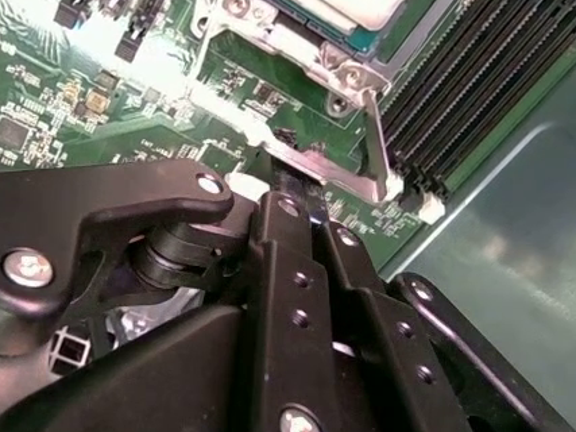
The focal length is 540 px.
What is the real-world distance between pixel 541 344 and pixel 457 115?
85mm

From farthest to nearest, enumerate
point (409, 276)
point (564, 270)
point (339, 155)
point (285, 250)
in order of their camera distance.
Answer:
point (339, 155), point (564, 270), point (409, 276), point (285, 250)

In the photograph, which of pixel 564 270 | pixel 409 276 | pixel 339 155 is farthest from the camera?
pixel 339 155

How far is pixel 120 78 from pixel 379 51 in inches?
3.60

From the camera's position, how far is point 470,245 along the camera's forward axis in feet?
0.681

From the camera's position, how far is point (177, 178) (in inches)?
4.31

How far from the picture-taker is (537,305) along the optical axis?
17.0cm

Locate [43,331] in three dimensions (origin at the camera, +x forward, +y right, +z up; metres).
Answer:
(0.068, -0.032, -0.015)

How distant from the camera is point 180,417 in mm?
64

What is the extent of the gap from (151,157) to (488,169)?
0.428 ft

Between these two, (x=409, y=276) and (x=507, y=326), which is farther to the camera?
(x=507, y=326)

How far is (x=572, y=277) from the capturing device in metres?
0.164

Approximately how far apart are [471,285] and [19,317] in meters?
0.167

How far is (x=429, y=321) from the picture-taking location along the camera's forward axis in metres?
0.113

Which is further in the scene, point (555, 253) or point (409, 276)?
point (555, 253)

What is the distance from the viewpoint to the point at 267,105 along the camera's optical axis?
19.7 cm

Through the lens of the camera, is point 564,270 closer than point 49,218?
No

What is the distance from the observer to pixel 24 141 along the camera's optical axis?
19.7 cm

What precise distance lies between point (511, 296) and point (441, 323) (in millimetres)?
78

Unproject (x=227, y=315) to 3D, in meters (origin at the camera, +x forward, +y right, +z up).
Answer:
(0.086, -0.010, -0.016)

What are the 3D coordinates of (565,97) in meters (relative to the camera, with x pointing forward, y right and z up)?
(0.196, 0.098, 0.042)

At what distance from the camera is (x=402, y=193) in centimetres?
20.4

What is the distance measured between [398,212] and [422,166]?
2.6 centimetres
